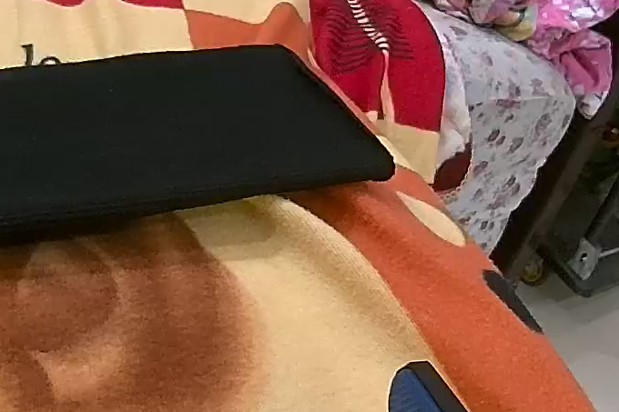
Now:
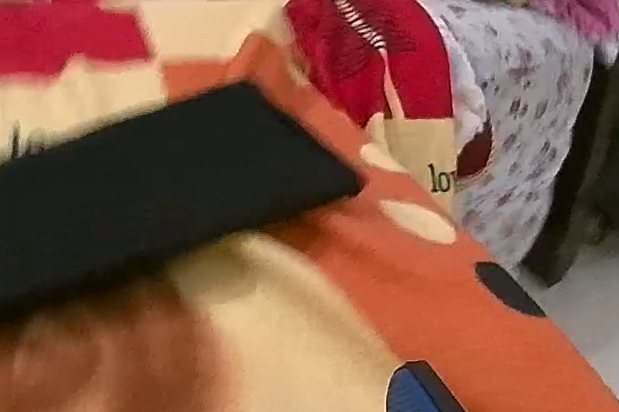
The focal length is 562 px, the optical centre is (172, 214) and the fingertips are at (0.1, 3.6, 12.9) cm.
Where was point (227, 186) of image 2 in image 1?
[256, 144]
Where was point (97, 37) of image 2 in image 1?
out of view
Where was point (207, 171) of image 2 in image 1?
[238, 125]
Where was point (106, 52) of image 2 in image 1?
out of view
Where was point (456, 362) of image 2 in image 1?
[463, 362]
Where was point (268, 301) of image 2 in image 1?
[294, 266]
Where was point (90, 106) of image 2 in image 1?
[111, 42]
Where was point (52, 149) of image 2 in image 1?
[73, 71]
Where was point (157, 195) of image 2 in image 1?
[186, 139]
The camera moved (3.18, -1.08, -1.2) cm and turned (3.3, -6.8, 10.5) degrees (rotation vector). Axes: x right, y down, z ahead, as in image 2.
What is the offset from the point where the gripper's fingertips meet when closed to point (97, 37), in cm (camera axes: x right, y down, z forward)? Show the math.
In image 1: out of view, so can't triangulate
Estimated depth ≈ 34.0 cm
Right of the camera ≈ -4.7 cm
Down from the camera ≈ -11.2 cm
From the fingertips = (right, down, depth) − fingertips = (-4.7, -11.2, 34.0) − (0.1, 3.6, 12.9) = (-4.8, -14.8, 21.1) cm
Would the fingertips close on that exact spot? no
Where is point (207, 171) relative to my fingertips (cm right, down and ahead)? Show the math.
In image 1: (238, 125)
Lens distortion: small
Corrected for the turn = (238, 125) rotated by (-3.3, 6.8, -10.5) degrees = (291, 140)
Parallax in x = 291 − 207 = 84 px
Pixels from centre = 291 − 172 = 119 px
Depth = (focal length × move right − pixels from centre × move ahead) ÷ parallax = (562 × 3.18 − 119 × (-1.2)) ÷ 84 = (1787.16 − (-142.8)) ÷ 84 = 1929.96 ÷ 84 = 23.0 cm
Right of the camera = (x − centre x) × depth ÷ focal length = (207 − 172) × 23.0 ÷ 562 = 1.4 cm
Down from the camera = (y − centre y) × depth ÷ focal length = (171 − 214) × 23.0 ÷ 562 = -1.8 cm
From the fingertips = (right, down, depth) − fingertips = (1.4, -1.8, 23.0) − (0.1, 3.6, 12.9) = (1.3, -5.4, 10.1) cm
Would the fingertips close on that exact spot? no
